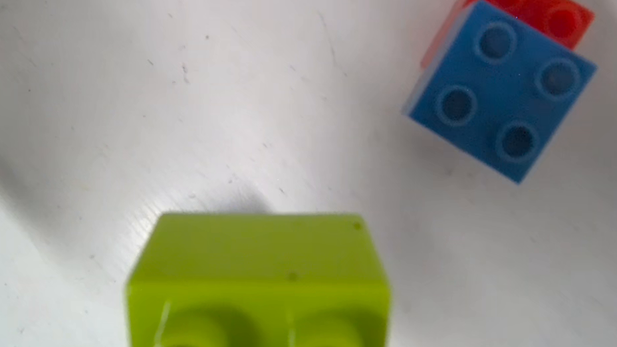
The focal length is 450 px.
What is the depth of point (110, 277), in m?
0.175
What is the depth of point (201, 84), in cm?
15.9
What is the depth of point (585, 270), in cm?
14.3
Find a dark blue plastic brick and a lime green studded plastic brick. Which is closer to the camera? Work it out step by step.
Dark blue plastic brick: pixel (502, 84), depth ≈ 11.1 cm
Lime green studded plastic brick: pixel (258, 298), depth ≈ 6.1 cm
Compare the depths: 6.1 < 11.1
Closer: lime green studded plastic brick
